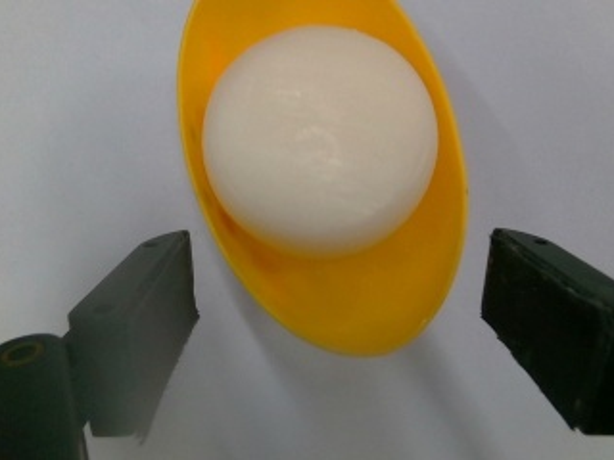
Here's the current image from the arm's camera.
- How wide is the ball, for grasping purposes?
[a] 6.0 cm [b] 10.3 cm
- [a]
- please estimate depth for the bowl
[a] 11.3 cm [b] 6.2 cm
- [a]
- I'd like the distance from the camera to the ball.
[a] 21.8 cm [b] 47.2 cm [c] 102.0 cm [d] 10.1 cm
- [d]
